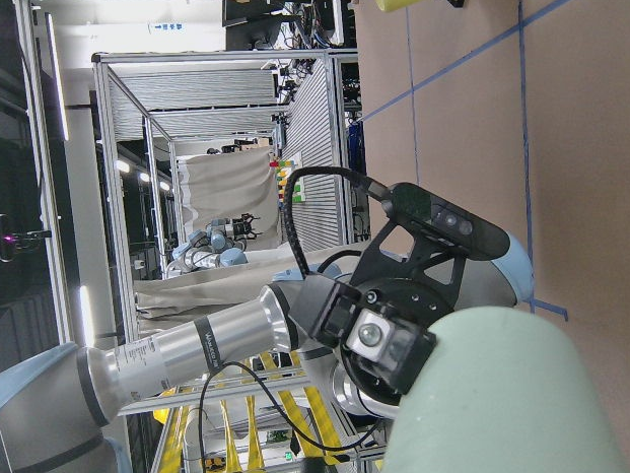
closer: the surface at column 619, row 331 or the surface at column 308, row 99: surface at column 619, row 331
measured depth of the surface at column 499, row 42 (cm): 71.4
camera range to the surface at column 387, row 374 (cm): 20.9
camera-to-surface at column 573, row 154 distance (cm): 58.9
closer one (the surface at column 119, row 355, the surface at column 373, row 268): surface at column 373, row 268
